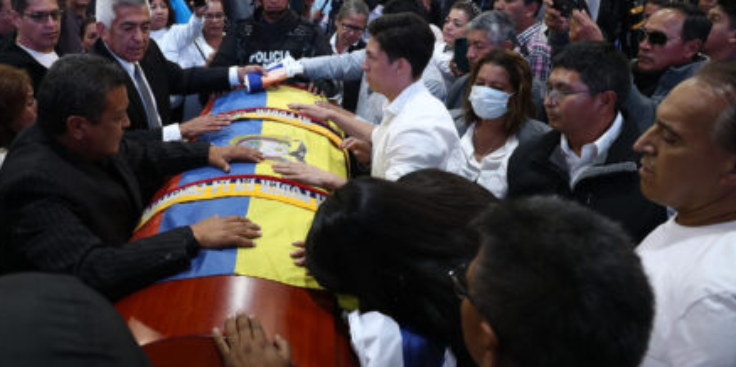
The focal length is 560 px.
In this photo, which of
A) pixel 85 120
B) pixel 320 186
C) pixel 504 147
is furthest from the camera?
pixel 504 147

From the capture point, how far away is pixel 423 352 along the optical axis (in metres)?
1.32

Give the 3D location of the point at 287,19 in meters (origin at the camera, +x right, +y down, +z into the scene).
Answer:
(-0.59, -1.18, 3.96)

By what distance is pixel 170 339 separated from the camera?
125cm

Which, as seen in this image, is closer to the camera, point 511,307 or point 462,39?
point 511,307

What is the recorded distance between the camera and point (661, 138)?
1.42 meters

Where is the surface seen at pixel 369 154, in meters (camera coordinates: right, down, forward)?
(0.00, -0.14, 2.67)

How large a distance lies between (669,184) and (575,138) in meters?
0.95

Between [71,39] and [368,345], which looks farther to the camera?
[71,39]

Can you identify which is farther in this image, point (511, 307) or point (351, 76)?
point (351, 76)

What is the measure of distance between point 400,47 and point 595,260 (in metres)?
1.68

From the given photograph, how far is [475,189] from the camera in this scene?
150 cm

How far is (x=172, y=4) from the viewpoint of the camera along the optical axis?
5311mm

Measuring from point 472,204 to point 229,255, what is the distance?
64 centimetres

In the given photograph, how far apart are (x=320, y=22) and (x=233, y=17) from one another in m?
0.99

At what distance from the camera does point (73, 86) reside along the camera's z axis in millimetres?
1581

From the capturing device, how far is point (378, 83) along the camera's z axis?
248 centimetres

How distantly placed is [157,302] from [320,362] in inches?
17.5

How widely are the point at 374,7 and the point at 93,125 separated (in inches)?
186

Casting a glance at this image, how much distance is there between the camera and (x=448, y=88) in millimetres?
3691

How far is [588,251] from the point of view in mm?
900

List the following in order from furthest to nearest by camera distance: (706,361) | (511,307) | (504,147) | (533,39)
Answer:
(533,39) → (504,147) → (706,361) → (511,307)

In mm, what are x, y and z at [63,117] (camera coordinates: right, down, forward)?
(-935, -203, 1609)
